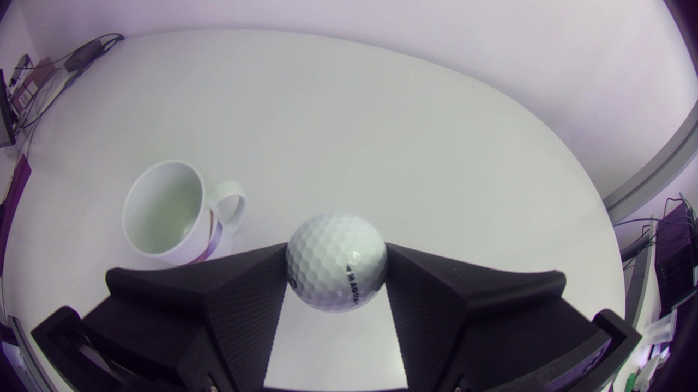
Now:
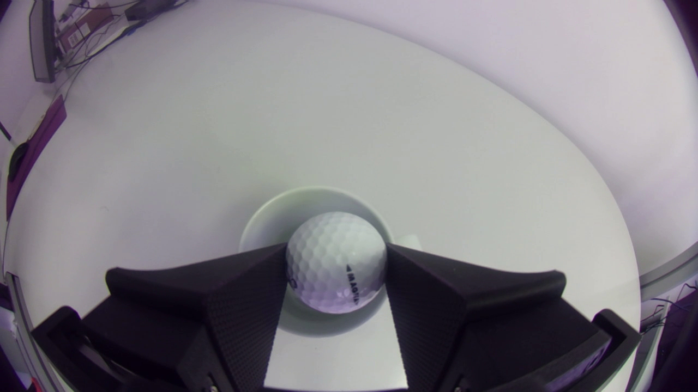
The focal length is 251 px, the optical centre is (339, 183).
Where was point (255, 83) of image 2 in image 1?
[162, 105]
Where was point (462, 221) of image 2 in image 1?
[330, 174]
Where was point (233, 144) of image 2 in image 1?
[148, 157]
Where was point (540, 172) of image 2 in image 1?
[430, 114]
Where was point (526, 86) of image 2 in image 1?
[413, 40]
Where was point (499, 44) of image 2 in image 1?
[374, 9]
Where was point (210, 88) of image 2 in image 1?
[131, 118]
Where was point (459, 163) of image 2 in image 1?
[328, 125]
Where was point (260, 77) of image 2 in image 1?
[166, 99]
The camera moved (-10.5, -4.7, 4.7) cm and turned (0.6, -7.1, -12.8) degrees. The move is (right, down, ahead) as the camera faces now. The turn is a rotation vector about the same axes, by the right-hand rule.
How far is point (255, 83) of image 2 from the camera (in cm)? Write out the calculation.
In image 1: (162, 105)
Lens distortion: too large to triangulate
Depth ≈ 32.8 cm
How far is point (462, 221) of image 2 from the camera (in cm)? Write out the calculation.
In image 1: (330, 174)
Lens distortion: too large to triangulate
Depth ≈ 24.6 cm
